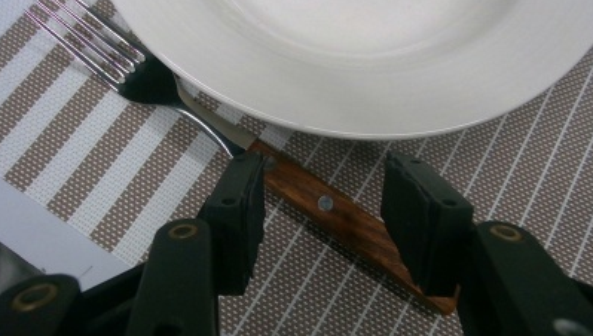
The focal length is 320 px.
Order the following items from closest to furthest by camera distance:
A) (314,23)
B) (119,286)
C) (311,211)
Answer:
1. (119,286)
2. (311,211)
3. (314,23)

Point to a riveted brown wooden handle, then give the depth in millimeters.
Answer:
(333, 207), 128 millimeters

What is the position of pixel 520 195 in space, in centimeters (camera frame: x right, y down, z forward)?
(9.8, 1.2, 14.0)

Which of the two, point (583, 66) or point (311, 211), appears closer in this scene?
point (311, 211)

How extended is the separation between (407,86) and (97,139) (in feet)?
0.421

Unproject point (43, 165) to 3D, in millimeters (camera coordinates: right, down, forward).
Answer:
(-106, -1, 135)

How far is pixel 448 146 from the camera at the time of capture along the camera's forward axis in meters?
0.143

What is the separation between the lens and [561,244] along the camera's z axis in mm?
136

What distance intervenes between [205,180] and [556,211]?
0.152 metres

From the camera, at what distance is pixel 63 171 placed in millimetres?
135

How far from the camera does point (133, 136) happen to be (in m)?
0.139

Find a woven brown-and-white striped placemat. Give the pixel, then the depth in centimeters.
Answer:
[80,153], 13.7 centimeters

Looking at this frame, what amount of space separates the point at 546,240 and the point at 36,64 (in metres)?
0.236

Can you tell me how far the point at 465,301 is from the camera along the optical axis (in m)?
0.070

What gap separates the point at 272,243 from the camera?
0.132 metres

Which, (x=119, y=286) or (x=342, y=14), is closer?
(x=119, y=286)

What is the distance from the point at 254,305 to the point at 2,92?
0.466 feet

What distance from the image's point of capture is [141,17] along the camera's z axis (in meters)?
0.112

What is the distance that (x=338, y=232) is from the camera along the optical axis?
0.413 ft

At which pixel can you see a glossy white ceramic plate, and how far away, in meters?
[370, 58], 0.139 meters
